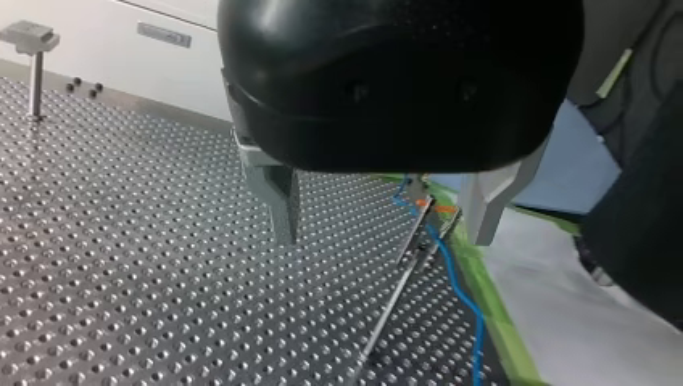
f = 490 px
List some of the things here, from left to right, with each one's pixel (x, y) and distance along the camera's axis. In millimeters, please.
metal rod: [37, 60]; 549 mm
white drawer cabinet: [100, 42]; 1115 mm
metal rod: [392, 303]; 408 mm
green tape: [517, 364]; 509 mm
green tape: [566, 225]; 938 mm

